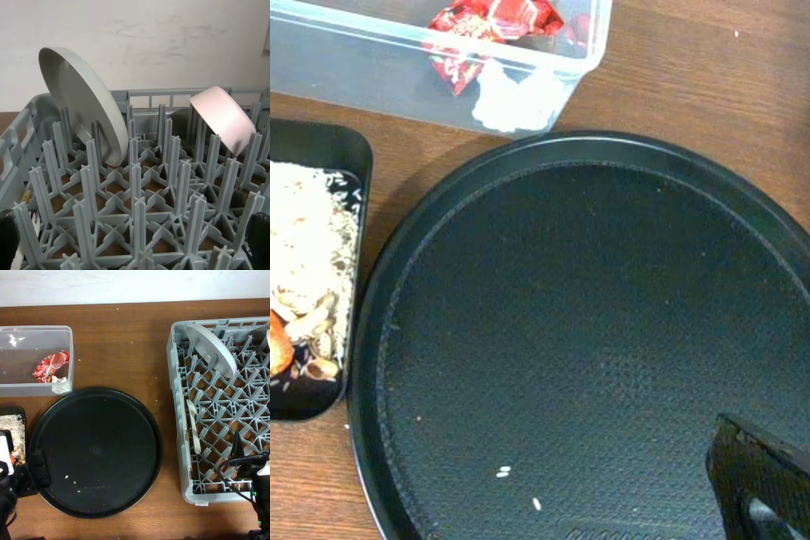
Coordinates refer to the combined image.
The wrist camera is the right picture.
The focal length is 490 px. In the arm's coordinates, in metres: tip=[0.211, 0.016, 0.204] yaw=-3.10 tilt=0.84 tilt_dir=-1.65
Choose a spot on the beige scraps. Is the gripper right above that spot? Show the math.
Beige scraps: at (288, 248)
Spot straight below the gripper: (425, 455)
Offset right in the picture ≈ -0.089 m
Offset up in the picture ≈ 0.118 m
Picture right, in the arm's axes = (cos(yaw), sin(yaw)) = (cos(-3.10), sin(-3.10)) = (-0.999, -0.042)
Picture up, in the arm's axes = (-sin(yaw), cos(yaw)) = (0.042, -0.999)
Move = offset right × picture right + offset up × picture up = -0.089 × (-0.999, -0.042) + 0.118 × (0.042, -0.999) = (0.094, -0.114) m
New position = tip + move = (0.211, 0.016) + (0.094, -0.114) = (0.305, -0.098) m
Length of the move = √(0.094² + (-0.114)²) = 0.148 m
Lined up (within 0.02 m)? 0.148 ≥ 0.02, so no
